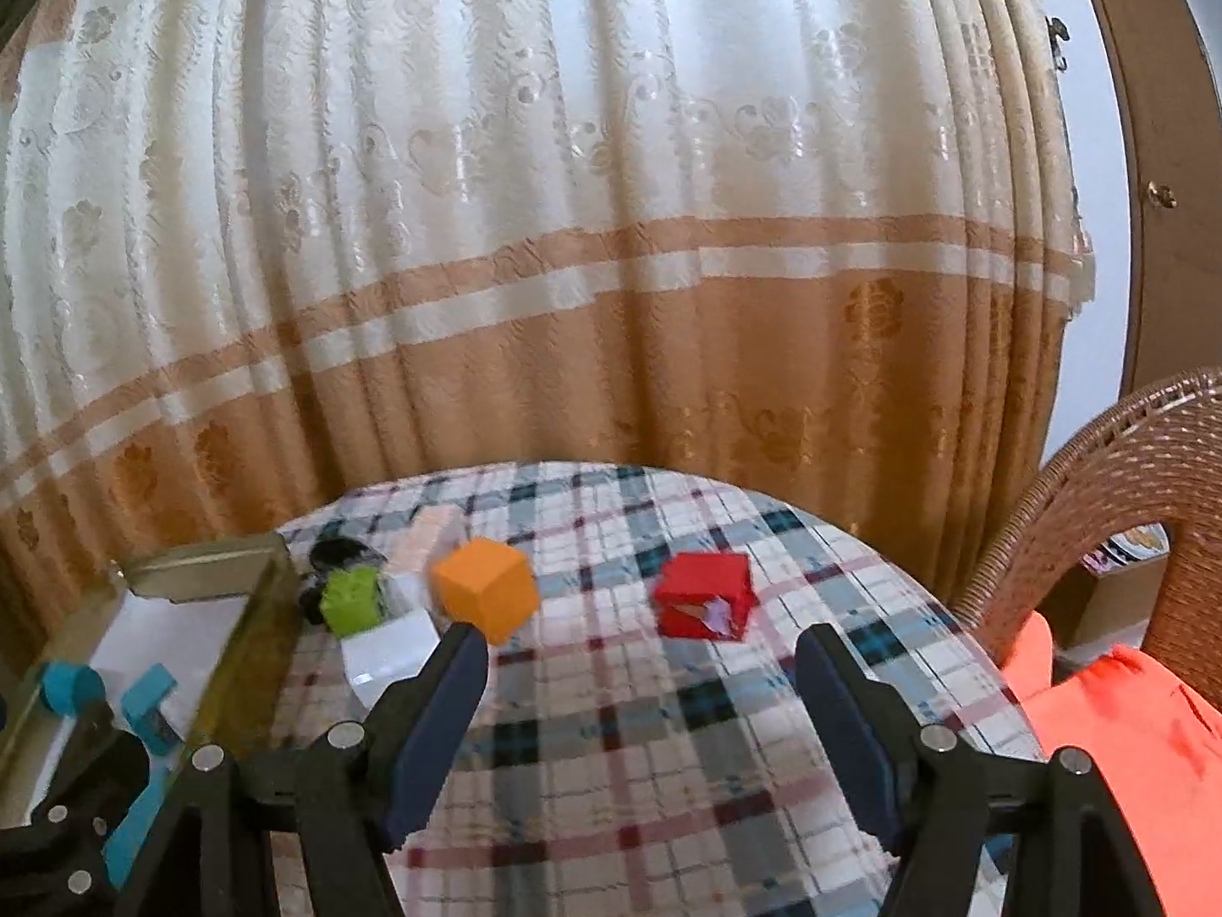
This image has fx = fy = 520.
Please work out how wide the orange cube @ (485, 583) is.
Around 0.052 meters, I'd say.

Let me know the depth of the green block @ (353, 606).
About 0.239 meters from the camera.

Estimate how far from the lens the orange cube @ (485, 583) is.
0.243 meters from the camera.

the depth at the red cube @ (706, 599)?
It's about 0.228 meters away.

